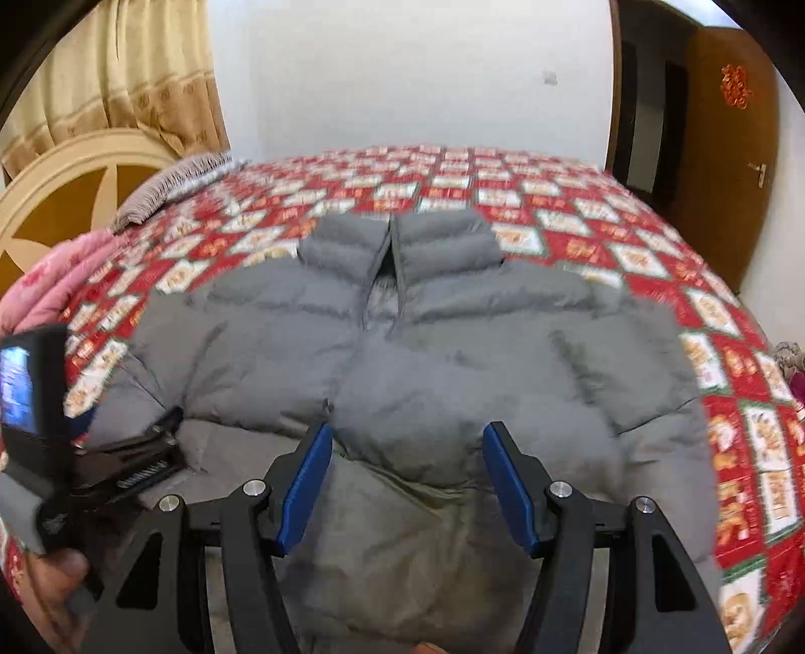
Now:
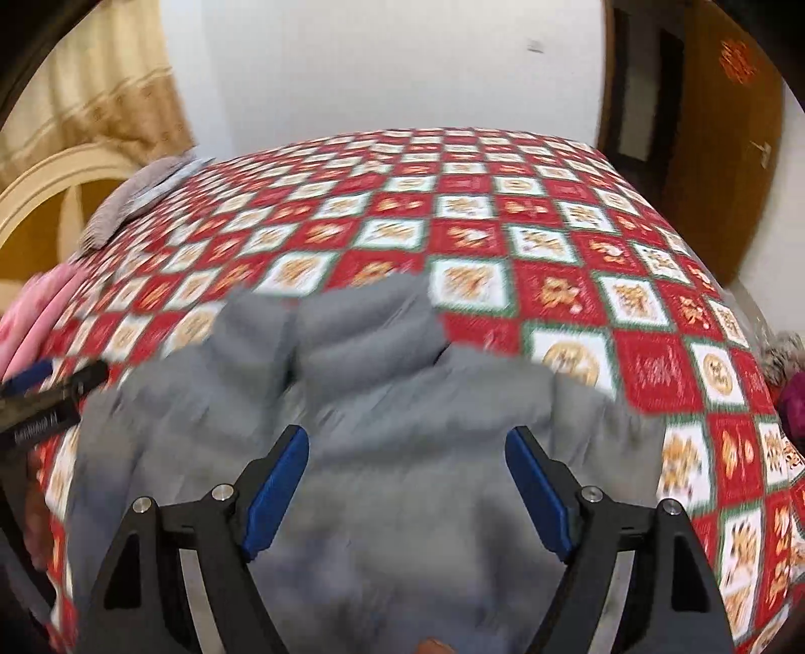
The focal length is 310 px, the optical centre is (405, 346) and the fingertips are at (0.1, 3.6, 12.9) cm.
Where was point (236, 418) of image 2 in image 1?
[331, 295]
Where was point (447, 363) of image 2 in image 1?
[509, 265]
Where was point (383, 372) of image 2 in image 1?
[461, 265]
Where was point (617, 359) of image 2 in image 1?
[629, 287]
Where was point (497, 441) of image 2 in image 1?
[555, 306]
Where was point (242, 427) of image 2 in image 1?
[337, 302]
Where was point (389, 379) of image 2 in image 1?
[464, 271]
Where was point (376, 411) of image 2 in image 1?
[456, 288]
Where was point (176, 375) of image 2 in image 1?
[261, 274]
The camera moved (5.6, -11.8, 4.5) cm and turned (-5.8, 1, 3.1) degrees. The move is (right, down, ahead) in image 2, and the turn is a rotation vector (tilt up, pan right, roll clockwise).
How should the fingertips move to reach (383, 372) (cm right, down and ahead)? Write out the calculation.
Match in image 1: (461, 265)
Lens distortion: small
Corrected for the turn = (461, 265) rotated by (5.8, -1, -3.1) degrees = (452, 228)
Parallax in y = 228 - 372 = -144 px
Pixels from centre = 228 - 346 = -118 px
Depth = (focal length × move down - pixels from centre × move ahead) / parallax = (310 × (-11.8) - (-118) × 4.5) / (-144) = (-3658 - (-531)) / (-144) = -3127 / (-144) = 21.7 cm
Right of the camera = (x - centre x) × depth / focal length = (383 - 405) × 21.7 / 310 = -1.5 cm
Down from the camera = (y - centre y) × depth / focal length = (372 - 346) × 21.7 / 310 = 1.8 cm
From the fingertips = (right, down, depth) - fingertips = (-1.5, 1.8, 21.7) - (0.1, 3.6, 12.9) = (-1.6, -1.8, 8.8) cm
If I closed now, would that point be between the fingertips? no
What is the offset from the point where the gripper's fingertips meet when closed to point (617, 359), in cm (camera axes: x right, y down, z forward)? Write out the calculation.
Match in image 1: (629, 287)
Lens distortion: too large to triangulate
Estimated depth ≈ 23.1 cm
Right of the camera ≈ 19.0 cm
Down from the camera ≈ 1.2 cm
From the fingertips = (right, down, depth) - fingertips = (19.0, 1.2, 23.1) - (0.1, 3.6, 12.9) = (18.9, -2.4, 10.2) cm
If I closed now, would that point be between the fingertips? no
